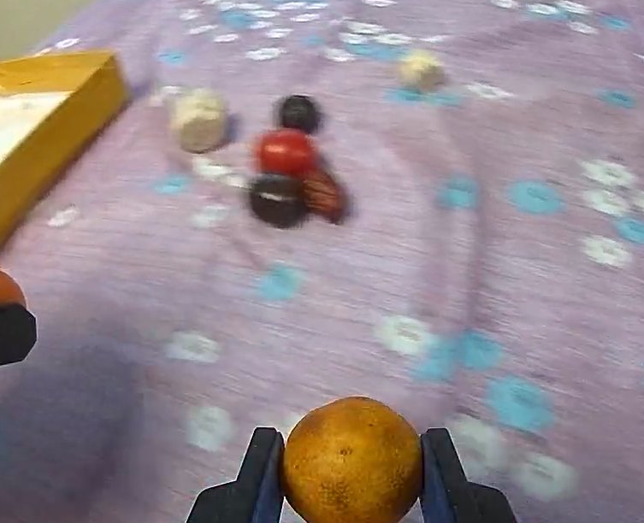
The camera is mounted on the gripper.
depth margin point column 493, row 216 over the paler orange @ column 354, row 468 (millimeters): 133
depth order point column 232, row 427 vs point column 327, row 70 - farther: point column 327, row 70
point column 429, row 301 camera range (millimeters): 204
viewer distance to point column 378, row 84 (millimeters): 326
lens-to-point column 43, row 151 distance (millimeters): 301
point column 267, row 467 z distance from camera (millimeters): 98
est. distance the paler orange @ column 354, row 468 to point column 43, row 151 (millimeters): 298
